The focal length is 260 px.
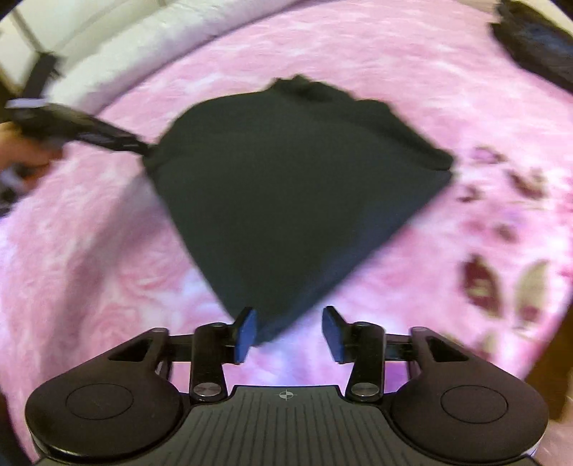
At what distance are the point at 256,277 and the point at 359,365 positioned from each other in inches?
6.07

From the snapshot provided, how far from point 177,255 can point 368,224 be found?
0.178m

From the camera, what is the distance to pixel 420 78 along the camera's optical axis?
282 millimetres

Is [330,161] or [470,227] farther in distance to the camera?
[330,161]

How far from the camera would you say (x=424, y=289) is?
0.185 meters

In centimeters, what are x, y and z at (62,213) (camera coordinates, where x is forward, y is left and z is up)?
(34.9, 37.1, 6.6)

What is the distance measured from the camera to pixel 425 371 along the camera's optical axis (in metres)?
0.060

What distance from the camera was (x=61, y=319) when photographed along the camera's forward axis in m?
0.261

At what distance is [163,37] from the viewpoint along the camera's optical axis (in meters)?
0.458

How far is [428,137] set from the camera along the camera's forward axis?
0.238 meters

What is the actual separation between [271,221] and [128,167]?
25.9 centimetres

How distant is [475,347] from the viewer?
0.158 m

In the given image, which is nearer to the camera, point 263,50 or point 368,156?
point 368,156

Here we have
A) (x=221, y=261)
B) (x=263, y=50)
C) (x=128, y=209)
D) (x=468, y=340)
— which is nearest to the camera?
(x=468, y=340)

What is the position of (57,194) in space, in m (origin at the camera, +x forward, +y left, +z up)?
(0.381, 0.427, 0.113)

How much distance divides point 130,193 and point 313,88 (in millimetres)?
273

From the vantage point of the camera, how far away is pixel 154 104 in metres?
0.400

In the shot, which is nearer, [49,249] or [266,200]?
[266,200]

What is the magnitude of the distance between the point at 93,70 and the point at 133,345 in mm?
720

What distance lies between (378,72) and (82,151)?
558mm

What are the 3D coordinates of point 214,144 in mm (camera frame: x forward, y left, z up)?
(287, 74, 124)

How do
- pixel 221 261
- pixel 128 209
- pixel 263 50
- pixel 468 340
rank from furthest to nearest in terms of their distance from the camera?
pixel 263 50, pixel 128 209, pixel 221 261, pixel 468 340

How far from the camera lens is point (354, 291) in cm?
19.9
